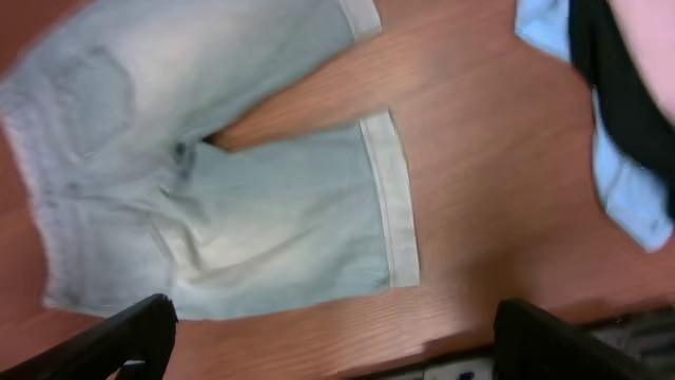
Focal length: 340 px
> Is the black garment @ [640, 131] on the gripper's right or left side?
right
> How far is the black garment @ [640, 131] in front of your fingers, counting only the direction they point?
236 mm
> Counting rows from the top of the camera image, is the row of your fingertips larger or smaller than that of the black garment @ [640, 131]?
larger
